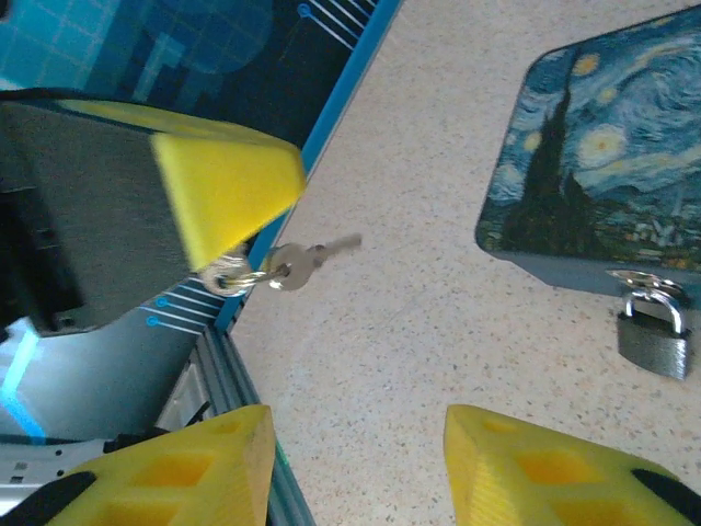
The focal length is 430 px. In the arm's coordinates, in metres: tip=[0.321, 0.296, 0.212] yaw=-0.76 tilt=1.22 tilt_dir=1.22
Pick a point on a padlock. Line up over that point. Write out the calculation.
Padlock: pixel (654, 329)
Where the gripper would land: (664, 491)
Offset right in the picture ≈ 0.029 m (measured in the arm's xy plane; from this camera angle, the point appears left of the landing spot)
Offset up in the picture ≈ 0.065 m
Picture right, in the arm's axes = (cos(yaw), sin(yaw)) = (cos(-0.76), sin(-0.76)) = (0.725, -0.689)
Picture up, in the arm's axes = (-sin(yaw), cos(yaw)) = (0.689, 0.725)
Move = offset right × picture right + offset up × picture up = 0.029 × (0.725, -0.689) + 0.065 × (0.689, 0.725) = (0.066, 0.027) m
New position = tip + move = (0.321, 0.296) + (0.066, 0.027) = (0.387, 0.323) m
Distance to move = √(0.066² + 0.027²) = 0.071 m
Already lined up (within 0.02 m)? 0.071 ≥ 0.02, so no
